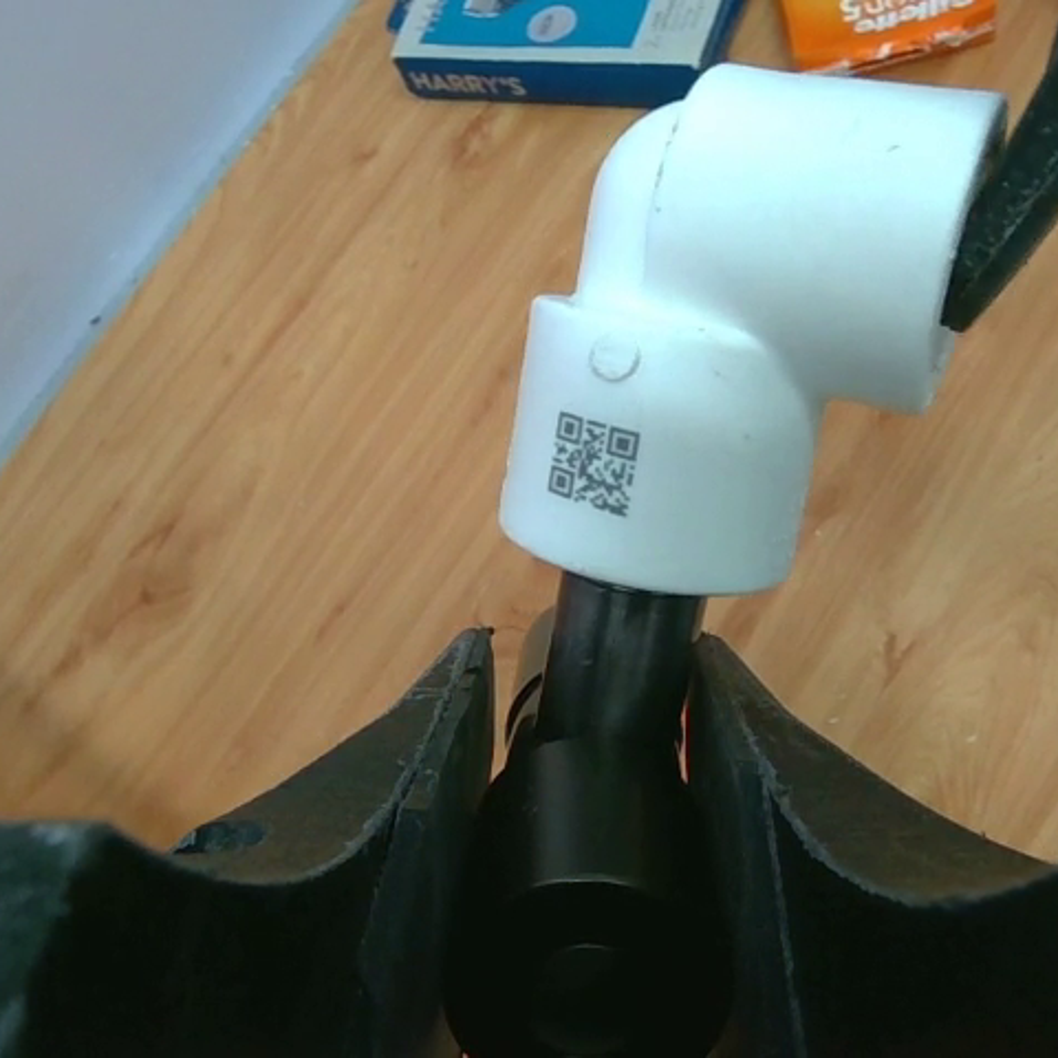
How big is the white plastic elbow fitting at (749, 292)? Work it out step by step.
Real size ≈ 5.6 cm
Opposite edges: (679, 591), (801, 76)
Apparent size = √((801 - 679)² + (591 - 76)²) = 529 px
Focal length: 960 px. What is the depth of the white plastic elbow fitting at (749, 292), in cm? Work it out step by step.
Distance from the camera = focal length × real size / apparent size = 960 × 5.6 / 529 = 10.2 cm
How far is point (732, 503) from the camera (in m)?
0.104
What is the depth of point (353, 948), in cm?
6.1
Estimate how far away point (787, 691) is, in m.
0.404
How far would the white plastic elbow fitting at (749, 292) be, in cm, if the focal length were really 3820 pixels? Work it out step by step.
Distance from the camera = focal length × real size / apparent size = 3820 × 5.6 / 529 = 40.4 cm
